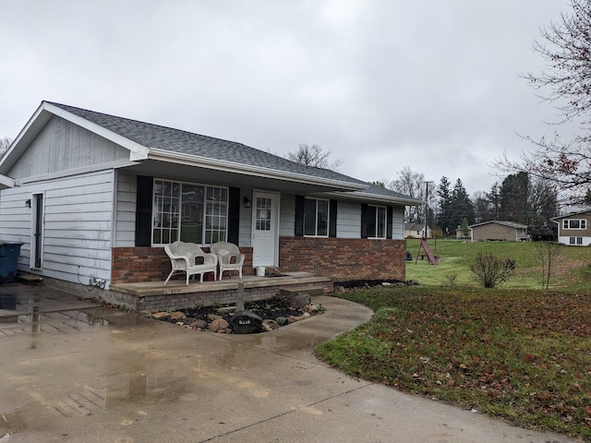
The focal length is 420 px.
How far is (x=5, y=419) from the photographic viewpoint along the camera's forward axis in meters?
3.19

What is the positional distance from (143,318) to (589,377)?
244 inches

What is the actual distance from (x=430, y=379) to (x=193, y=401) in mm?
2384

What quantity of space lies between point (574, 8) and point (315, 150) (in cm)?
3769

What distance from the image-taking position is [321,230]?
42.4 ft

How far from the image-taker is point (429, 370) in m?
4.64

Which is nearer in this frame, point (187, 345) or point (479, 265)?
point (187, 345)

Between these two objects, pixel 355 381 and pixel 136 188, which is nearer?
pixel 355 381

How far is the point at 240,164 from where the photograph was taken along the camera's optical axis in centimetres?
838

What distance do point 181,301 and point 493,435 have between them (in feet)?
19.6

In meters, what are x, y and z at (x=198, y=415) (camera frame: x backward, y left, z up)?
(-3.35, 0.77, -1.54)

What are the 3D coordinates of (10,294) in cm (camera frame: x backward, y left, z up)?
(-895, 604, -156)

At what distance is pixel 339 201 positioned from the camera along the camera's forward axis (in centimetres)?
1342

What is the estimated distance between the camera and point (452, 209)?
74375 mm

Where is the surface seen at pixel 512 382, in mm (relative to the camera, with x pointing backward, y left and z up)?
(-4289, -2200, -1637)

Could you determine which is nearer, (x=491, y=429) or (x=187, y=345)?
(x=491, y=429)

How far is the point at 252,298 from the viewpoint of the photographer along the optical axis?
9211 mm

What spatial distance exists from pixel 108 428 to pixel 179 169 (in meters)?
5.68

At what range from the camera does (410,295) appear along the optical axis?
1085 centimetres

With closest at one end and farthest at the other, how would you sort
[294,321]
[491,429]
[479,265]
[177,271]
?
[491,429], [294,321], [177,271], [479,265]

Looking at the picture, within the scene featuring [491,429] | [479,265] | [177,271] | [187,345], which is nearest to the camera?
[491,429]

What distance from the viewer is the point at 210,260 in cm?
918

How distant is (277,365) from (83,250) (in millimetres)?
6119
